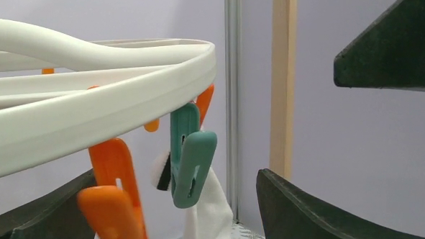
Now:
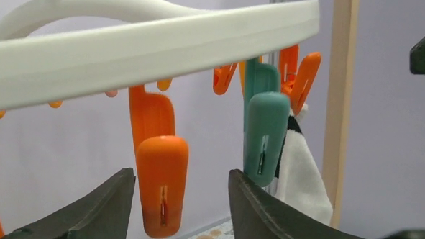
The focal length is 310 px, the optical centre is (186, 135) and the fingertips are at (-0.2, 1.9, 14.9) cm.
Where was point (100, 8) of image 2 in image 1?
out of view
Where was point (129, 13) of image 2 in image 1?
[33, 49]
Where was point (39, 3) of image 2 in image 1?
out of view
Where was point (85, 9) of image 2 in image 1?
out of view
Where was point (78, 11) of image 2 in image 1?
out of view
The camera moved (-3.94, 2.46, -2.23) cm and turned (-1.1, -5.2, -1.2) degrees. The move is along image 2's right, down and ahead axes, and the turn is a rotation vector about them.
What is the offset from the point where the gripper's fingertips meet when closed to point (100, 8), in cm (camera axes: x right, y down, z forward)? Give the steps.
Match in image 1: out of view, so can't triangulate
Depth by eye ≈ 20.4 cm
Right of the camera = (x - centre x) · depth / focal length = (100 - 186) · 20.4 / 310 = -5.7 cm
Down from the camera = (y - centre y) · depth / focal length = (8 - 135) · 20.4 / 310 = -8.4 cm
From the fingertips = (right, down, depth) - fingertips = (-5.7, -8.4, 20.4) - (-0.2, 1.9, 14.9) = (-5.5, -10.3, 5.5) cm
If I closed now, would that point be between the fingertips? no
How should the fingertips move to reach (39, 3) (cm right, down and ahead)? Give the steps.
Match in image 1: out of view, so can't triangulate
Depth by eye ≈ 21.3 cm
Right of the camera = (x - centre x) · depth / focal length = (39 - 186) · 21.3 / 310 = -10.1 cm
Down from the camera = (y - centre y) · depth / focal length = (3 - 135) · 21.3 / 310 = -9.1 cm
From the fingertips = (right, down, depth) - fingertips = (-10.1, -9.1, 21.3) - (-0.2, 1.9, 14.9) = (-9.9, -11.0, 6.4) cm
If I closed now, would that point be between the fingertips? no
